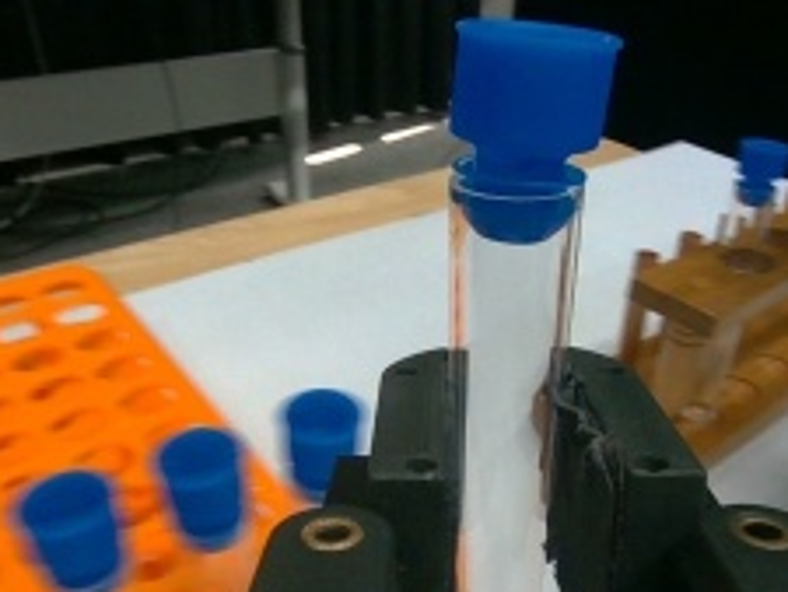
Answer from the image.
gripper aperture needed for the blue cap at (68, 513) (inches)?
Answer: about 0.5 in
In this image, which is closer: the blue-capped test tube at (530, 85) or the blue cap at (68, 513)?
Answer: the blue-capped test tube
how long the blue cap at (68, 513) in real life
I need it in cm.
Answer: about 2.1 cm
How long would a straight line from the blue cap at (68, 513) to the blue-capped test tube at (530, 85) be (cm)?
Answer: about 10.3 cm
